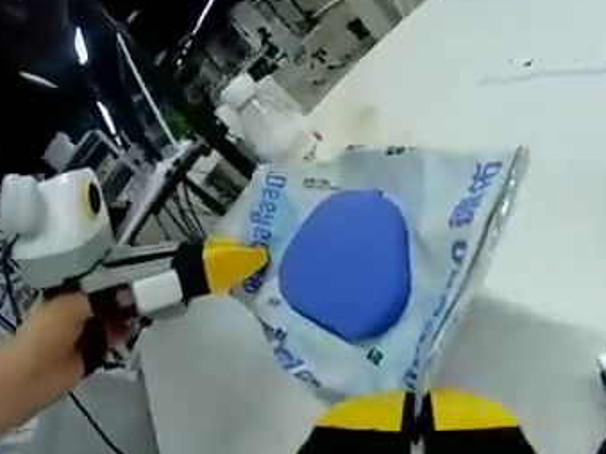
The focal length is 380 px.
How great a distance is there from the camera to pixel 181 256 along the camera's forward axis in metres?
0.243

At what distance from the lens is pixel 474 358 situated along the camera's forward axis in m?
0.186

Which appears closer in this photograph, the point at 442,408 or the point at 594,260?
the point at 442,408

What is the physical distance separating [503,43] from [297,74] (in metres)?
4.253

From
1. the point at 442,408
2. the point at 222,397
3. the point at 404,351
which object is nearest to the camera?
the point at 442,408

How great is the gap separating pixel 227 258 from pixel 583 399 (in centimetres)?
22.3

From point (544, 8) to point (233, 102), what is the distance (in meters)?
0.440

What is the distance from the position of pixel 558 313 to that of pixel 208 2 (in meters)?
5.831

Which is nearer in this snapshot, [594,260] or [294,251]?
[594,260]

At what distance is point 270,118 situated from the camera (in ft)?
1.096

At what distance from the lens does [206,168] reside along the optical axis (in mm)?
2054

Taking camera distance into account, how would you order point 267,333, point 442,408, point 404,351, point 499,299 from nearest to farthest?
point 442,408 → point 404,351 → point 499,299 → point 267,333

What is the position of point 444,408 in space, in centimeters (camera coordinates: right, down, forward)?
(3.3, 4.7, 8.3)

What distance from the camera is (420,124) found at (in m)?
0.405

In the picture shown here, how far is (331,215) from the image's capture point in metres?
0.209

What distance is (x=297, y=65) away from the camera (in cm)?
430.2

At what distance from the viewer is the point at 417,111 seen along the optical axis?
0.433m

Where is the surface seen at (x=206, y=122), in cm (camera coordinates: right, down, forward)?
(-22.0, -22.2, 78.6)

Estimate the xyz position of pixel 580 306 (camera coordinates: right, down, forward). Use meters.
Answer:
(0.141, 0.044, 0.154)

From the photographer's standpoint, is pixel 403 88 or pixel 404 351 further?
pixel 403 88

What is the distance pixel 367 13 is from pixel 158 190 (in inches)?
155.98

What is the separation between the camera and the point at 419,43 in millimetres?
618

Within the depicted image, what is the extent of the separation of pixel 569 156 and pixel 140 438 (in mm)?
583
